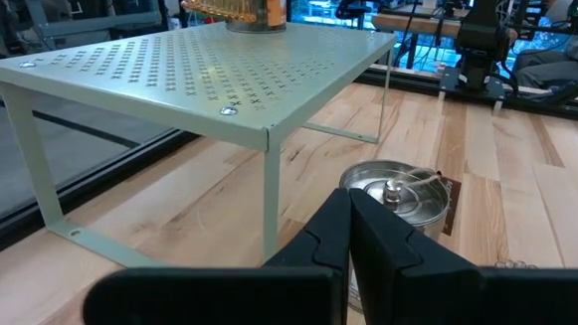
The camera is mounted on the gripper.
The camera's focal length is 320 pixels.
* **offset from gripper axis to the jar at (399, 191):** 44 millimetres right; 49 millimetres down
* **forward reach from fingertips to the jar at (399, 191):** 104 millimetres
